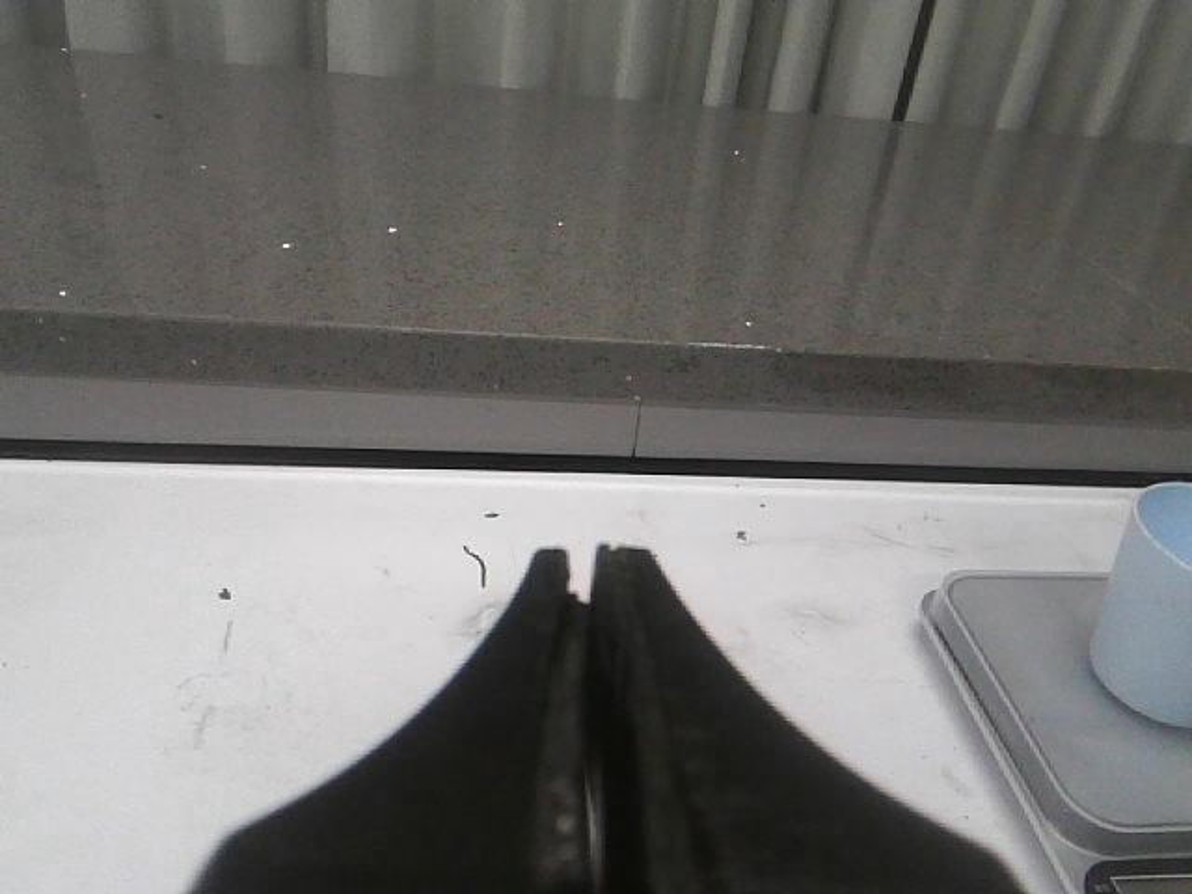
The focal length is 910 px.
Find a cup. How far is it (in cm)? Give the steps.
Pixel: (1140, 650)
Endpoints: (1140, 492), (1140, 712)
Size in the image = 712 − 492 = 220 px
Physical size ≈ 9.4 cm
Depth = focal length × physical size / size in the image = 910 × 9.4 / 220 = 38.9 cm
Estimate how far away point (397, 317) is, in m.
0.52
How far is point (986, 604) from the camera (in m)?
0.45
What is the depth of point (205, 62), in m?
1.01
